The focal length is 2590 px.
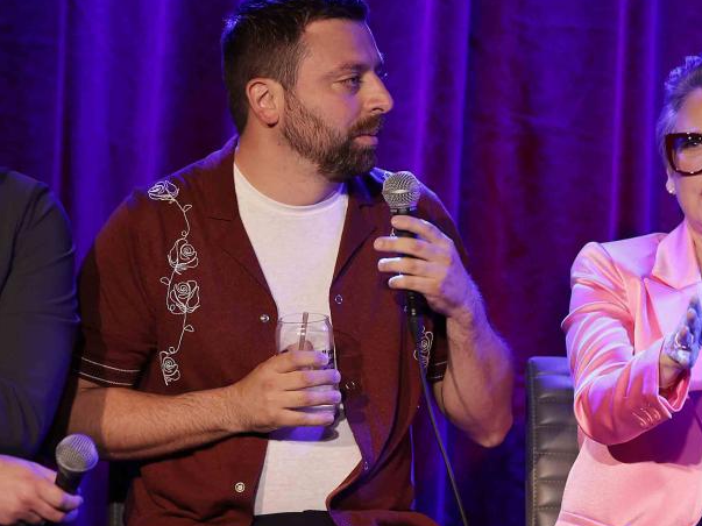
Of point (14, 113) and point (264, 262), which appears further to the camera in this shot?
point (14, 113)

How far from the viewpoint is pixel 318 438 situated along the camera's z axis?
5.66m

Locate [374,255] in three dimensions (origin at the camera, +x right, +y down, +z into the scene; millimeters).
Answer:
(53, -17, 5934)

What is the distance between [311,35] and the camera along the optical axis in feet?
19.8

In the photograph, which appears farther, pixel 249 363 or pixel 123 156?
pixel 123 156

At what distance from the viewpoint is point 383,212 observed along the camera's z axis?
6.08m

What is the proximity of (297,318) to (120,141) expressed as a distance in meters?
2.28

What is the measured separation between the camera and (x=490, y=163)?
7.08 meters

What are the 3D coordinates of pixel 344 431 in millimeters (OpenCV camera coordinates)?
(-15, 369, 5694)

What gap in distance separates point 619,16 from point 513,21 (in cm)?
29

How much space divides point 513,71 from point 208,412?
6.14 feet

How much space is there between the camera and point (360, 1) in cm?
617

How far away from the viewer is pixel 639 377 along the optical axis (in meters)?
5.05

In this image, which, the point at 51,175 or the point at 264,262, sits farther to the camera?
the point at 51,175

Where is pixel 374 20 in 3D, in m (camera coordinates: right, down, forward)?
(0.06, -0.66, 7.02)

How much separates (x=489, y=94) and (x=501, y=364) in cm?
139

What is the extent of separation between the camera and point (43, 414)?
5.45 meters

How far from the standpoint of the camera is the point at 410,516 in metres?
5.65

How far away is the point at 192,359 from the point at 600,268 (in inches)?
38.1

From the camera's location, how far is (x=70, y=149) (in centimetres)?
720

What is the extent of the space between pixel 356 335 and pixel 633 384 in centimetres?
90
